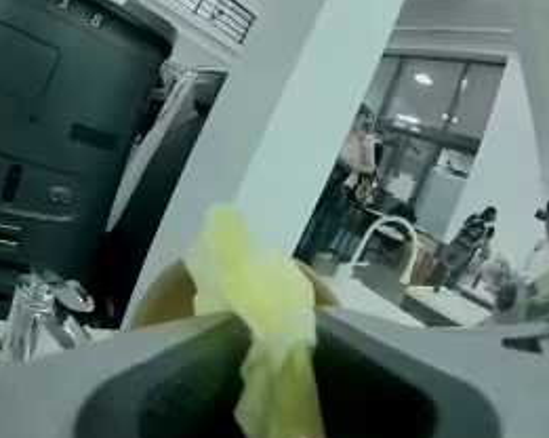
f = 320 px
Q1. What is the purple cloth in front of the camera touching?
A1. The cloth is yellow, not purple.

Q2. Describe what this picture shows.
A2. A tilted view of an indoor room shows a crumpled yellow cloth at the gripper, a large dark machine on the left, and a curved faucet and a person in the background.

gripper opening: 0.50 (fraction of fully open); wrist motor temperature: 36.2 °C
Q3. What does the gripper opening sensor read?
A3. The gripper opening reads 0.50 of fully open.

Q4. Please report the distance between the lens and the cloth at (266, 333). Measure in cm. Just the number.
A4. 10.6

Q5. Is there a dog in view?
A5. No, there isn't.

